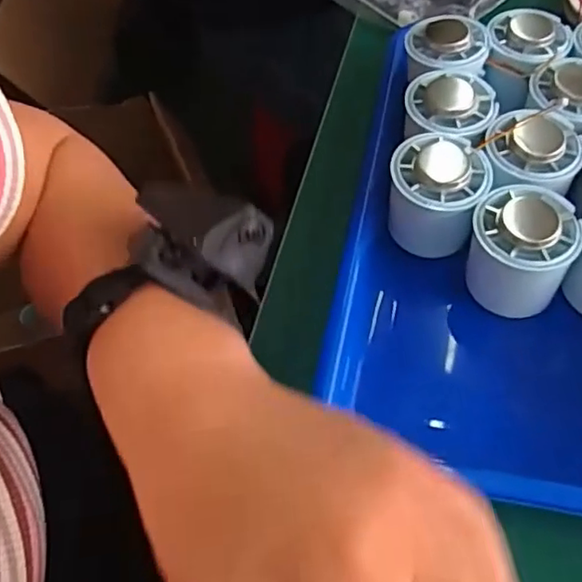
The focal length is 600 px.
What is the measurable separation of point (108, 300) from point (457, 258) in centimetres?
20.0

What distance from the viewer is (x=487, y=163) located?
32.1 centimetres

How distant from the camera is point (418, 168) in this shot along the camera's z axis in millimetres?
321

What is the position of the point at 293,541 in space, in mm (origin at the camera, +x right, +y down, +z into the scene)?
(2, 63, 158)

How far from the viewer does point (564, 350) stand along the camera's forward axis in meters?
0.33

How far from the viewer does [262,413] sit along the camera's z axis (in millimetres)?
196

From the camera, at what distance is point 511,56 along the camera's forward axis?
1.200ft

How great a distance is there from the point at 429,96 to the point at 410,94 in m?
0.01

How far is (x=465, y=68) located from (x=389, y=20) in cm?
13.2

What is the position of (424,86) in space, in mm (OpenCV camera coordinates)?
(83, -126, 353)

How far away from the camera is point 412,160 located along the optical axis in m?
0.32

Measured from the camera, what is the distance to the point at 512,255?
28.9 cm

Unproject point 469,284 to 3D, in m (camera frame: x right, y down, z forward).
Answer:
(0.103, -0.005, 0.334)

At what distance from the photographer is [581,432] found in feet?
1.06

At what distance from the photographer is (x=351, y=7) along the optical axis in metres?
0.48
